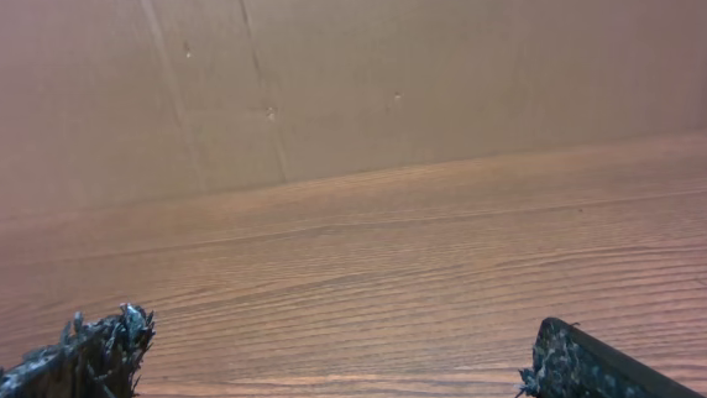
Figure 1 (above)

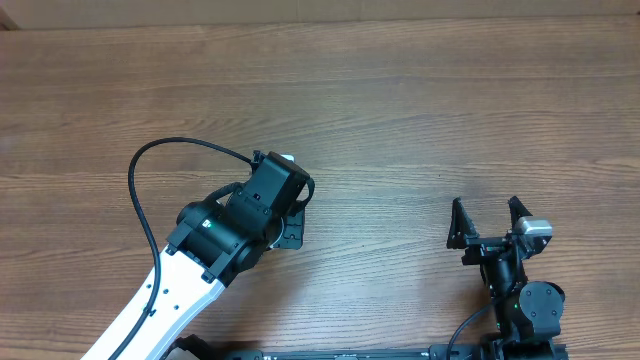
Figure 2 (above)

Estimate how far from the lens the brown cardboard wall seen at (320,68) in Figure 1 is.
0.569 m.
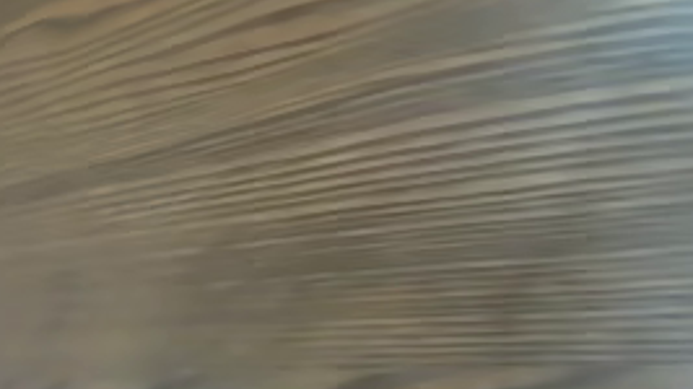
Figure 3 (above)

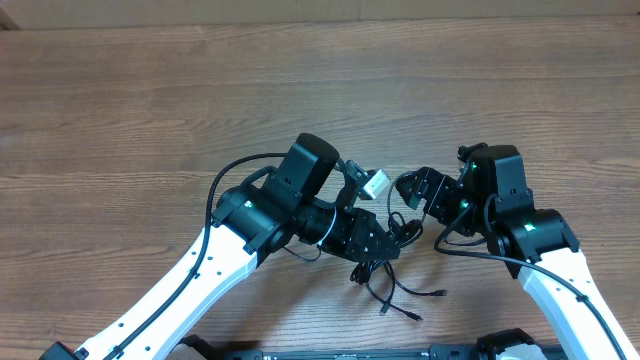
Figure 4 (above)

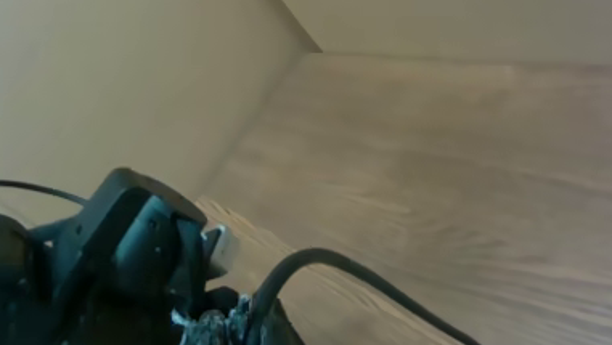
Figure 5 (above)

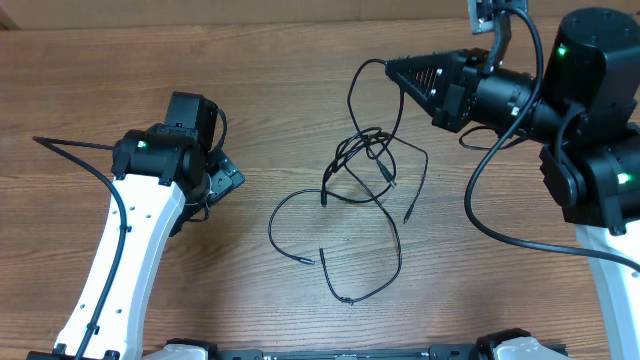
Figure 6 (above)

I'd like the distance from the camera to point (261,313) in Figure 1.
0.380 m.
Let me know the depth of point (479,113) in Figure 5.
0.735 m.
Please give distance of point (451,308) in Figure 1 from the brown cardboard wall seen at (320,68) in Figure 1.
0.381 m.
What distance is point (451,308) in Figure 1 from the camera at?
0.346 m.
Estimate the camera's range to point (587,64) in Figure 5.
0.673 m.
